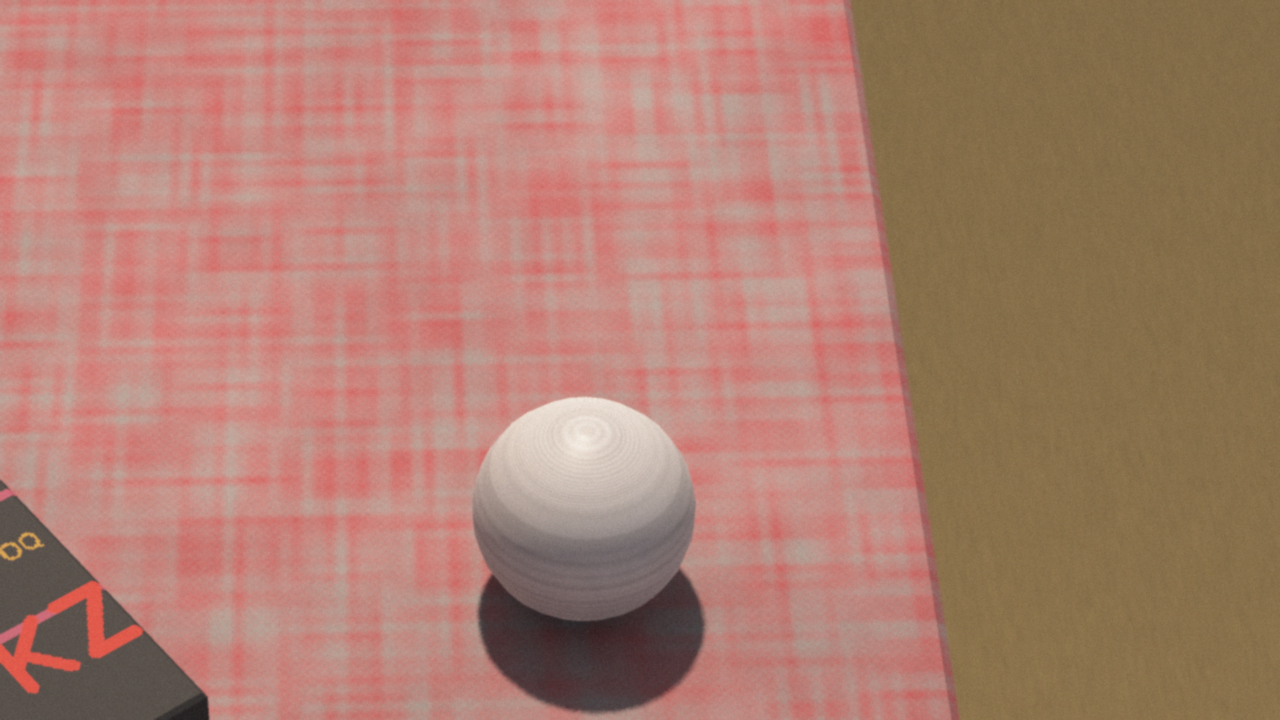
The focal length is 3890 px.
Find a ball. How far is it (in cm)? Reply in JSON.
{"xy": [583, 509], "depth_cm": 72.3}
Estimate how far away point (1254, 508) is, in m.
1.642
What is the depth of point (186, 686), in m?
0.632
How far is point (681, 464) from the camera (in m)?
0.739
